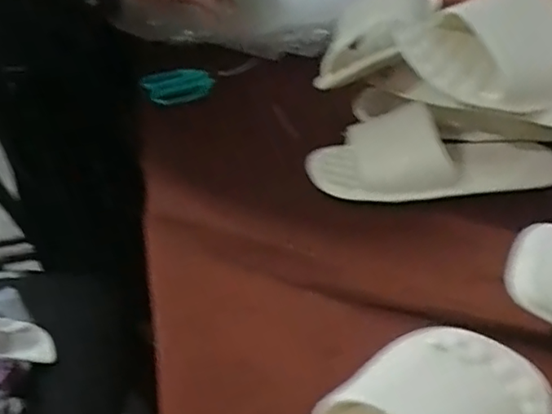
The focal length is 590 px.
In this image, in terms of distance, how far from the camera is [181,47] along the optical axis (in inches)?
33.72

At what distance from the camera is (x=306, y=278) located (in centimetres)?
47.5

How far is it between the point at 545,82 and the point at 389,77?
139mm

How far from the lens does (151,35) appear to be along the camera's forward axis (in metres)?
0.84

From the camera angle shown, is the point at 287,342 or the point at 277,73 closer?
the point at 287,342

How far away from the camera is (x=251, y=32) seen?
0.80m

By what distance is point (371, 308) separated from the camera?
1.463 feet

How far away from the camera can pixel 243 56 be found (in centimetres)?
78.5

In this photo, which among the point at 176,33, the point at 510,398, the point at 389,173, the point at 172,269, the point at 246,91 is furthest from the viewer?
the point at 176,33

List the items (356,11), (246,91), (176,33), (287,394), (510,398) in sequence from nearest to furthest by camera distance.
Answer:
(510,398) → (287,394) → (356,11) → (246,91) → (176,33)

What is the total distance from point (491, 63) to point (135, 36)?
52.3 centimetres

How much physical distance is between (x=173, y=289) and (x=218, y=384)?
0.09m

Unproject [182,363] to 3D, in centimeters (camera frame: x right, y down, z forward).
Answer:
(-7.0, 11.6, 44.0)

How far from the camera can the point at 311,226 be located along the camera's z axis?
1.742 feet

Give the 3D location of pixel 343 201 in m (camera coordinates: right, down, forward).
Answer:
(0.062, -0.005, 0.550)

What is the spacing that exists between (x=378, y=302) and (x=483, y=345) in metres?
0.09

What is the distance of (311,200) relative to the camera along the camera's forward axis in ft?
1.87

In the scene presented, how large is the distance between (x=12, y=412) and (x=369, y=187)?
0.54m

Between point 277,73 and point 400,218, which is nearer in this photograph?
point 400,218

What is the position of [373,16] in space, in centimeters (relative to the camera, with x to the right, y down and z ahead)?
(9.7, -18.9, 59.3)

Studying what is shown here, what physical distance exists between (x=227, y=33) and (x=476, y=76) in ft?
1.28

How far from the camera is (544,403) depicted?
1.171 ft

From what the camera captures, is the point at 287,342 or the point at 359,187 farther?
the point at 359,187
